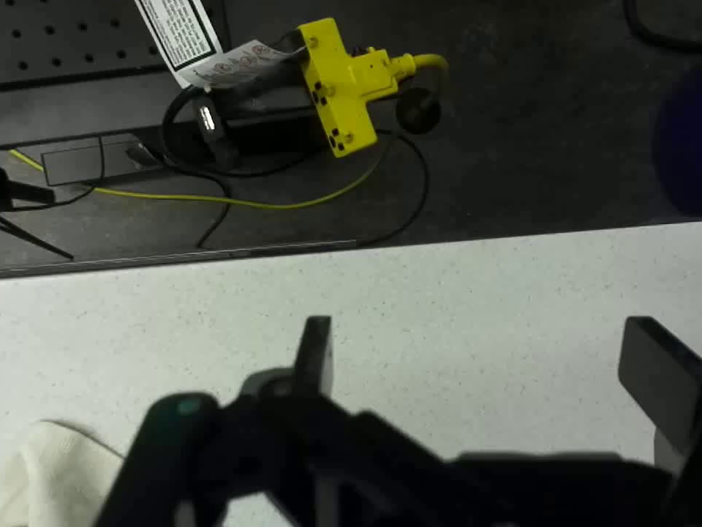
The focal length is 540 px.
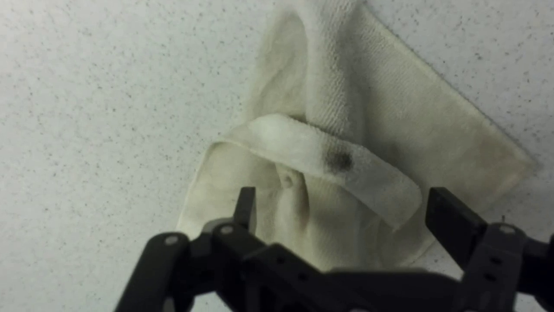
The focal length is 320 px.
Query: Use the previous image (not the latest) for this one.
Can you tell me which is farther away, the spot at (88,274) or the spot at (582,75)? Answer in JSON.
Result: {"answer": "spot at (582,75)"}
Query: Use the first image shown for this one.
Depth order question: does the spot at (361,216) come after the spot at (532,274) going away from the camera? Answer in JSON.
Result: {"answer": true}
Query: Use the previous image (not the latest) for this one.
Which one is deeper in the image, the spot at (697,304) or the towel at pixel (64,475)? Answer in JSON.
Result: {"answer": "spot at (697,304)"}
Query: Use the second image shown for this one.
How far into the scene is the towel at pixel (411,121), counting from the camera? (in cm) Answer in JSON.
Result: {"answer_cm": 20.2}
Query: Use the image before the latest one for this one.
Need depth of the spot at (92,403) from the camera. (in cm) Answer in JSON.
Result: {"answer_cm": 41.1}
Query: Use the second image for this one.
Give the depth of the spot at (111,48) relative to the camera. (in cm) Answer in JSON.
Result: {"answer_cm": 21.3}
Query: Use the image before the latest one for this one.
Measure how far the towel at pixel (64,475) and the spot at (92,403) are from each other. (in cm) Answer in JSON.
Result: {"answer_cm": 5.1}
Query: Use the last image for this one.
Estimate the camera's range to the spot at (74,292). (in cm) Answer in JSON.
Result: {"answer_cm": 29.8}
